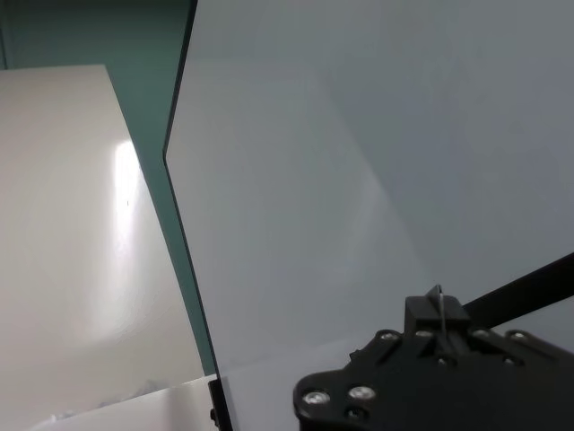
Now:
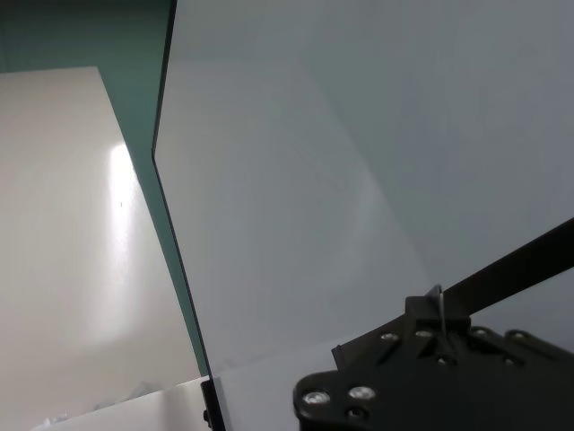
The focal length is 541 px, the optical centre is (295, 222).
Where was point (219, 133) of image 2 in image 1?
[236, 135]
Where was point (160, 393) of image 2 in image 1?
[166, 391]
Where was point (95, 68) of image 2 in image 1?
[102, 66]
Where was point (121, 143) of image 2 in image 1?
[127, 141]
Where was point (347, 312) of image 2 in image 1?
[368, 315]
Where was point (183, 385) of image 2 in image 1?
[189, 384]
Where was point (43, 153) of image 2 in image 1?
[50, 150]
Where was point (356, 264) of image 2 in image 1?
[379, 268]
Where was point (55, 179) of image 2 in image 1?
[61, 176]
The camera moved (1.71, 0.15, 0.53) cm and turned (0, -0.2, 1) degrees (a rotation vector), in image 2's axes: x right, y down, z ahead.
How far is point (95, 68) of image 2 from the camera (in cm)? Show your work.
Match in image 1: (102, 66)
Lens distortion: small
Corrected for the turn = (102, 66) rotated by (0, 0.2, -1) degrees = (101, 70)
Parallax in x = 101 − 95 = 6 px, too small to triangulate
Depth by eye ≈ 178.4 cm
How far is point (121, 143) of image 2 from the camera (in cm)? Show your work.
Match in image 1: (127, 141)
Lens distortion: small
Corrected for the turn = (127, 141) rotated by (0, 0.2, -1) degrees = (128, 144)
Parallax in x = 128 − 121 = 7 px, too small to triangulate
Depth by eye ≈ 159.8 cm
